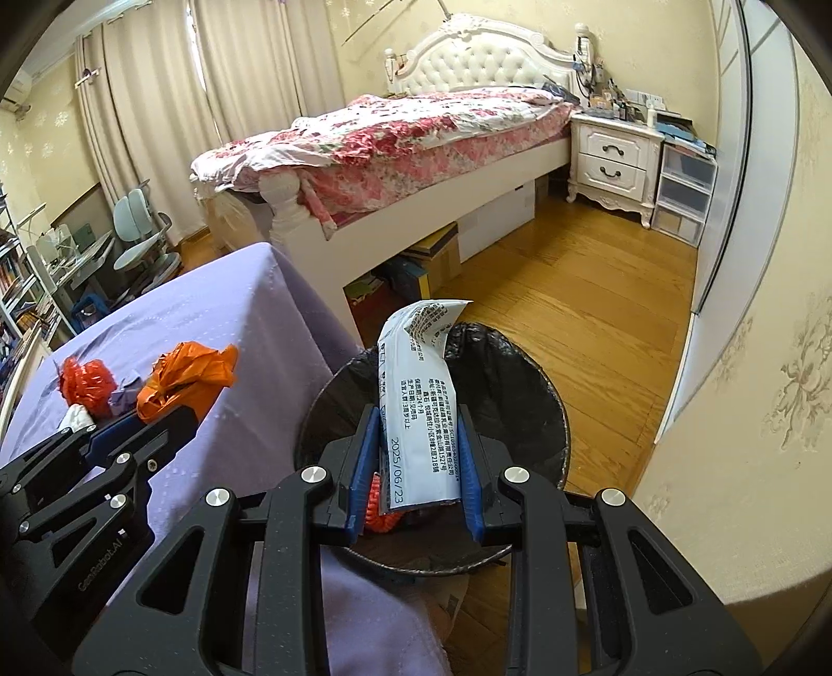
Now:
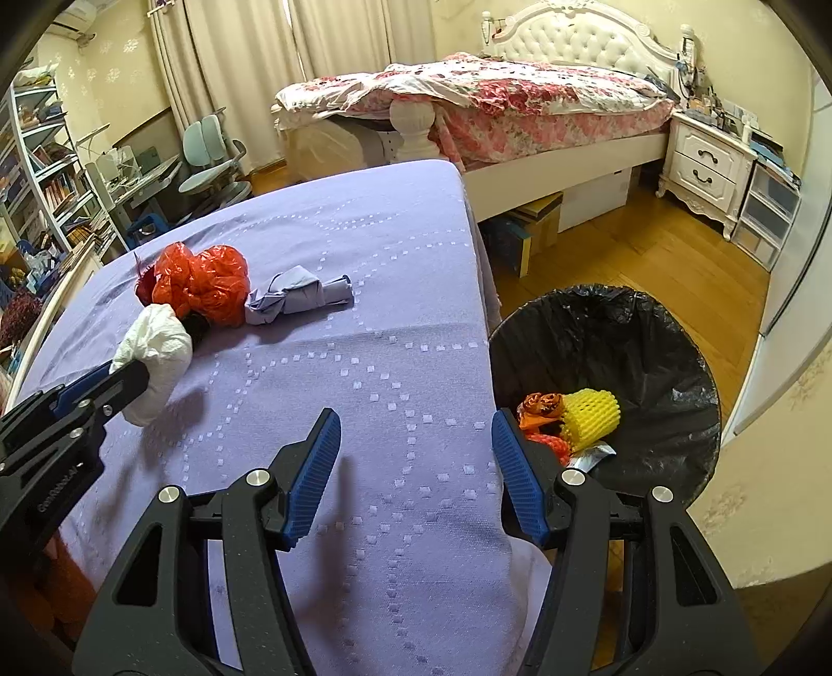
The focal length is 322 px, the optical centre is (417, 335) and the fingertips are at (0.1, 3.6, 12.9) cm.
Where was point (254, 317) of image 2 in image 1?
[118, 411]
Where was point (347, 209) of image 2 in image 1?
[184, 308]
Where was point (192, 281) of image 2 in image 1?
[77, 388]
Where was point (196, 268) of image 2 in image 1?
[78, 379]
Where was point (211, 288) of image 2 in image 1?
[85, 395]
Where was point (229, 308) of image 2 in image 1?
[100, 409]
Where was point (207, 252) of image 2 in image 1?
[84, 367]
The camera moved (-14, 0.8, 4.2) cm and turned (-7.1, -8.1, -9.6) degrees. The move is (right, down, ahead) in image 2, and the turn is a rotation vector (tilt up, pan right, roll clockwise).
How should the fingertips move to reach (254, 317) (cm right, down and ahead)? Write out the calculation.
Match in image 1: (118, 411)
Lens distortion: too large to triangulate
Depth: about 17.5 cm
Right of the camera: about -9.8 cm
Down from the camera: about -1.1 cm
From the fingertips = (right, down, depth) - fingertips = (-9.8, -1.1, 17.5) - (0.1, 3.6, 12.9) = (-9.9, -4.7, 4.6) cm
Would the fingertips close on that exact spot? no
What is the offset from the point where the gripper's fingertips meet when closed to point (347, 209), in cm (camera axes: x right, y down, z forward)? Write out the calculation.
Match in image 1: (184, 308)
Lens distortion: too large to triangulate
Depth: about 26.4 cm
Right of the camera: about -6.2 cm
Down from the camera: about -11.2 cm
From the fingertips = (right, down, depth) - fingertips = (-6.2, -11.2, 26.4) - (0.1, 3.6, 12.9) = (-6.3, -14.8, 13.5) cm
Would the fingertips close on that exact spot? no
